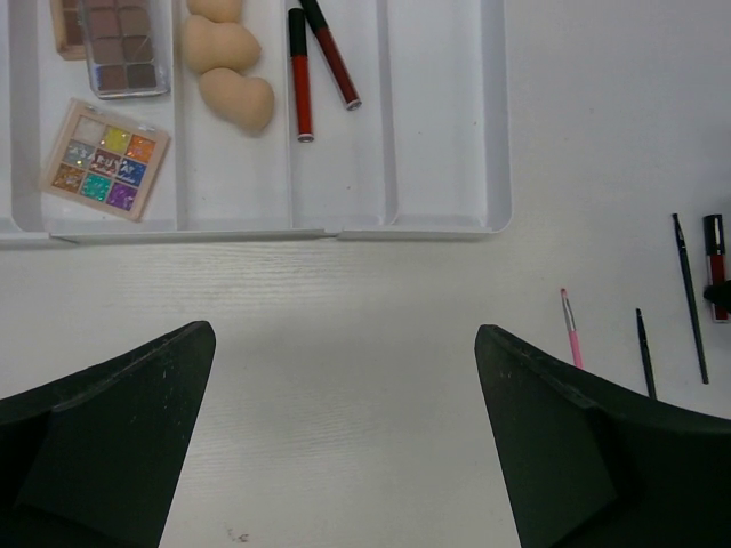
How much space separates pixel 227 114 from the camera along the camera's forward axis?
12.85 inches

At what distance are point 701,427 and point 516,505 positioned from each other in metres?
0.06

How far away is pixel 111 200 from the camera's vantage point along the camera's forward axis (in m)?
0.33

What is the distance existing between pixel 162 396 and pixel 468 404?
30.7 centimetres

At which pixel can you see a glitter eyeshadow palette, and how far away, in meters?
(105,158), 0.325 meters

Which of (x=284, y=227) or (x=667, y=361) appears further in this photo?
(x=667, y=361)

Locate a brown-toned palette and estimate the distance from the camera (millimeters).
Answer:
(120, 46), 321 millimeters

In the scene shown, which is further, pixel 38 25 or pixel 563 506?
pixel 38 25

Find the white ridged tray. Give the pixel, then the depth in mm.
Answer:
(446, 137), 378 mm

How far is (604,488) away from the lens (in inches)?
2.83

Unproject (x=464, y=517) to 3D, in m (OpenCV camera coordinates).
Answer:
(0.086, 0.197, 0.369)

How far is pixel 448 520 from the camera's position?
0.37 m

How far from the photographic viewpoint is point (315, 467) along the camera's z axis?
350 millimetres

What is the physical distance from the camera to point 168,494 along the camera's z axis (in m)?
0.12

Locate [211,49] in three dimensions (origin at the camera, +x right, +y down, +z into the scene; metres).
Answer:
(-0.107, -0.166, 0.317)

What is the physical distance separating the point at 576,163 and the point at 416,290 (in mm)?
190

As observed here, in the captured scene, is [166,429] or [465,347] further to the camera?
[465,347]

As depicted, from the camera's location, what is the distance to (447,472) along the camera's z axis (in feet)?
1.21

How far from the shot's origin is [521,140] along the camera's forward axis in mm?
393

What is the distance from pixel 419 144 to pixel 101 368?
0.32 m
